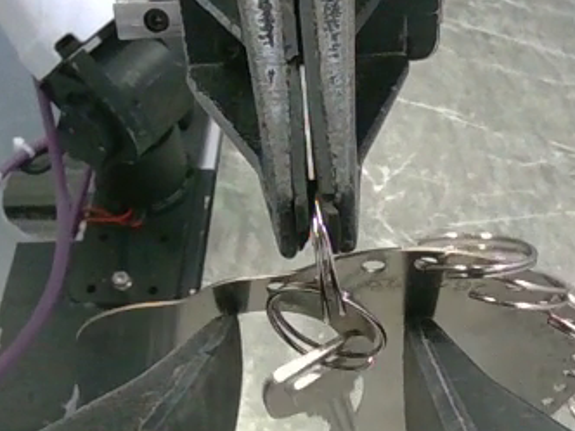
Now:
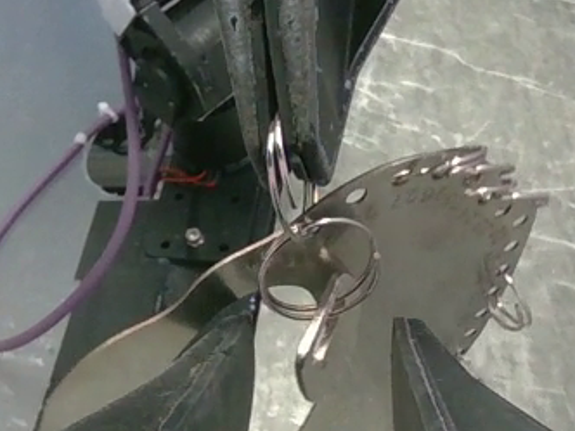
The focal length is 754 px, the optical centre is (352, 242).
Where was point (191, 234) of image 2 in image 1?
[118, 277]
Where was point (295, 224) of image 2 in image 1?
moved
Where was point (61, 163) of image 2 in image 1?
out of view
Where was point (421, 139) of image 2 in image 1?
hidden
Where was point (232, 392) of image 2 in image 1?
on the gripper
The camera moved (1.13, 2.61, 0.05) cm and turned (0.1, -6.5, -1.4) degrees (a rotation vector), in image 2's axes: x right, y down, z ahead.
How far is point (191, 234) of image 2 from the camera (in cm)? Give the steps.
In image 1: (118, 277)
Lens distortion: small
Without the rotation = (118, 277) rotated by (-0.1, 6.5, 1.4) degrees = (208, 273)
Parallax in y = 273 - 234 = 39 px
Pixels from centre = 273 - 242 = 31 px
Depth = (focal length · move down - pixels from centre · move ahead) / parallax = (754 · 2.61 - 31 · 0.05) / 39 = (1967.94 - 1.55) / 39 = 1966.39 / 39 = 50.4 cm
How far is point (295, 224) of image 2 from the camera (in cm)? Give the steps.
In image 1: it moved, so can't triangulate
Depth by eye ≈ 13.7 cm
